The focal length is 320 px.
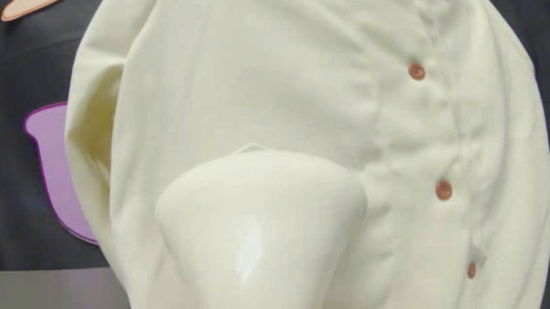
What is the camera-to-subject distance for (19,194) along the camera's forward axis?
1.387ft

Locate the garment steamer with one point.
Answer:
[261,252]

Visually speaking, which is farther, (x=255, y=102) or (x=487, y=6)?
(x=487, y=6)

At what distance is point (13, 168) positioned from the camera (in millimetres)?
419

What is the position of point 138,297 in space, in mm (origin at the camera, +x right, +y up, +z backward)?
(-74, -87, -145)

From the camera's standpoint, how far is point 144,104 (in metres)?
0.17

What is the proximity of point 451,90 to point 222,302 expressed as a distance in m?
0.24

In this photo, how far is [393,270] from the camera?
19.2 cm

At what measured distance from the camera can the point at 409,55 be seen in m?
0.22

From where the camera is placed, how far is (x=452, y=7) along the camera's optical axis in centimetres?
25.7

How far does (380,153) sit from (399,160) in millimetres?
16

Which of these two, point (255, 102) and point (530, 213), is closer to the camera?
point (255, 102)

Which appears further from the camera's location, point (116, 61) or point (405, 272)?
point (405, 272)

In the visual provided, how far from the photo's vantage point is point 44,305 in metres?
0.19

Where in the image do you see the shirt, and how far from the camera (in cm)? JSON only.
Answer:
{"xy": [315, 77], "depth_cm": 19.8}

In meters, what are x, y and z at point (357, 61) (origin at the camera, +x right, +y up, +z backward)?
(0.057, 0.075, -0.209)

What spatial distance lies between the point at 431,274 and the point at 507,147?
162 millimetres

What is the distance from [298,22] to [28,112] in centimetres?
48.8

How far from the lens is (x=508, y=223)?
0.761 ft
